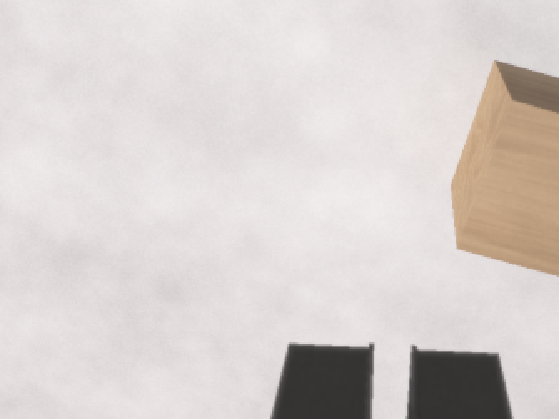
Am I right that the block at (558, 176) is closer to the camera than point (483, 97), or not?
Yes.
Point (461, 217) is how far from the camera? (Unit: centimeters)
Maybe 20 cm.
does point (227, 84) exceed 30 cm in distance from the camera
No.
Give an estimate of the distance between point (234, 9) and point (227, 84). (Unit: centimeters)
Close to 3 cm.
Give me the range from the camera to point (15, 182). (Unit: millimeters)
Somewhere near 284 mm.
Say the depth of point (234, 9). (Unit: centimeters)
I'd estimate 23 cm.
